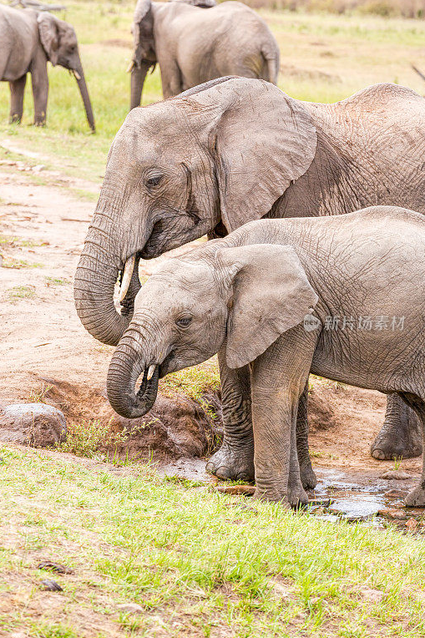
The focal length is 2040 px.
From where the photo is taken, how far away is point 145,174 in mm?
10462

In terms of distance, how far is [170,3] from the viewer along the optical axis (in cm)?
3168

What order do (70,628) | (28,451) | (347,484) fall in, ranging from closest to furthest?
(70,628)
(28,451)
(347,484)

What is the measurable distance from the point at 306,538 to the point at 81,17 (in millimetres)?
56068

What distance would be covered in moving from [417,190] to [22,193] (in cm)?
1243

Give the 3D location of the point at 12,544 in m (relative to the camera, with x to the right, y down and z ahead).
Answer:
(-0.68, 0.77, 6.98)

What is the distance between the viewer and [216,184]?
10798 millimetres

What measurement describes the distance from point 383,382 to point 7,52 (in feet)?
82.2

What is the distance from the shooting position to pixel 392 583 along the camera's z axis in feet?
26.1

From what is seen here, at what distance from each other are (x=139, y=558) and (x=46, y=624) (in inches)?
44.7

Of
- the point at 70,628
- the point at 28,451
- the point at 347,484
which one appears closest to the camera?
the point at 70,628

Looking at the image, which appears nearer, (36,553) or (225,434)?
(36,553)

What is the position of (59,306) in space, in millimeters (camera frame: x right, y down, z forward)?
(-1170, -93, 15594)

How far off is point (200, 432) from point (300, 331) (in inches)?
108

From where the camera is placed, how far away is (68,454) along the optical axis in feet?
35.1

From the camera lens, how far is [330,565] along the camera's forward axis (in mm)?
7854

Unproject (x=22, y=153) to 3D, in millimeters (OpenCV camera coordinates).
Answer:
(-2611, -2283, 28051)

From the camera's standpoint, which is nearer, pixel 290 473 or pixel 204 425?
pixel 290 473

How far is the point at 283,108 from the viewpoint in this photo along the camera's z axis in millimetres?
11111

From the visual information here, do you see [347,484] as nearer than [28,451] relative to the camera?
No

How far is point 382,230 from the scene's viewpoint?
33.6 ft

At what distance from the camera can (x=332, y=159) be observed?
11345mm

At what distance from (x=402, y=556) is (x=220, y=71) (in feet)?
67.8
